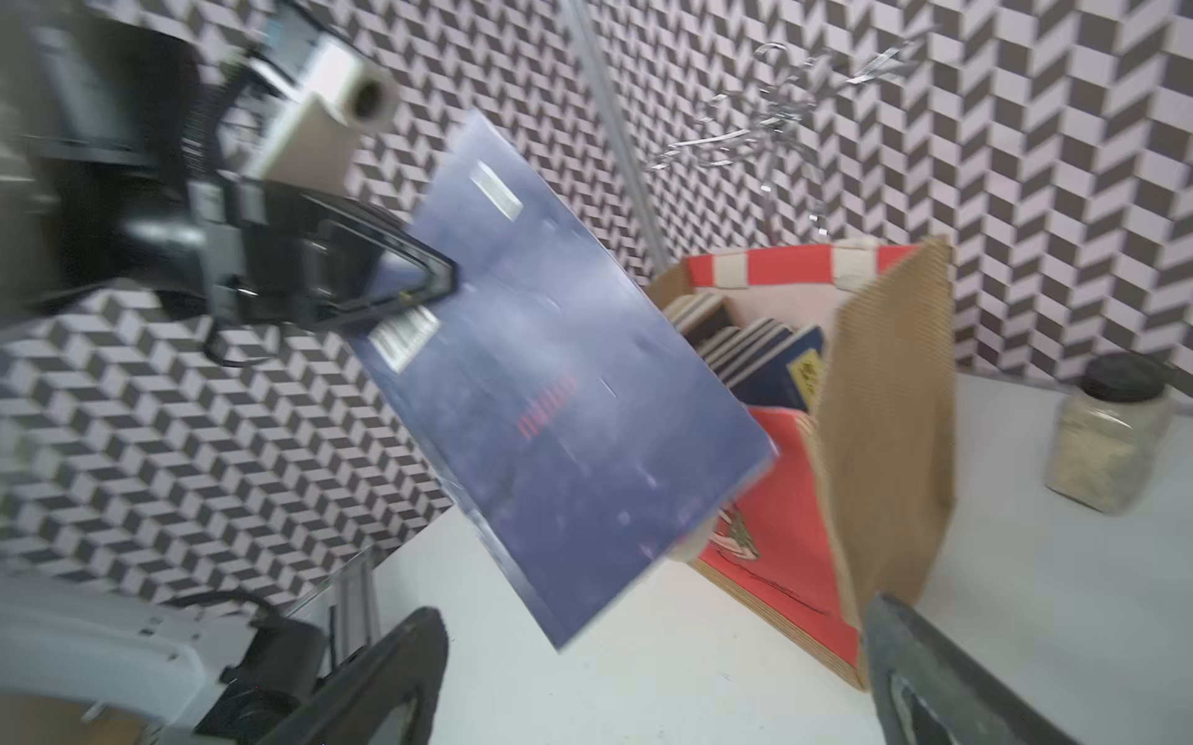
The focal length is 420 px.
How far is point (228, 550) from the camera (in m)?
0.579
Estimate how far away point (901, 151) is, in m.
0.450
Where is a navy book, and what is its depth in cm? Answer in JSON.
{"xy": [590, 443], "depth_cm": 20.5}
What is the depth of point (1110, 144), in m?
0.338
